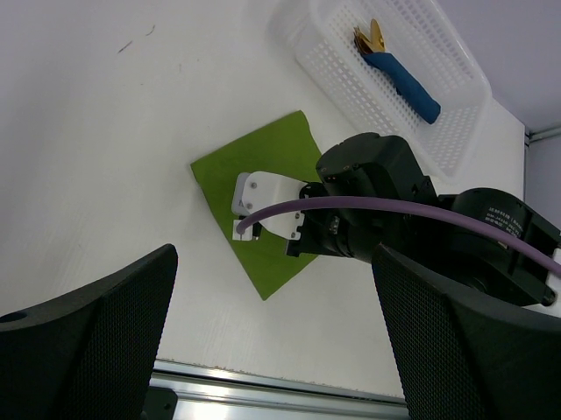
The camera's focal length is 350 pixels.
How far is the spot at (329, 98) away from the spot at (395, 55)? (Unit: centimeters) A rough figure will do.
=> ~21 centimetres
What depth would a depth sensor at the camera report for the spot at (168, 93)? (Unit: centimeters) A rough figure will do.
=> ~42 centimetres
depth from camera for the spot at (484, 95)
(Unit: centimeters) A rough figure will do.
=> ~61 centimetres
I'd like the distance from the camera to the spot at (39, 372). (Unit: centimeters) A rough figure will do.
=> ~7 centimetres
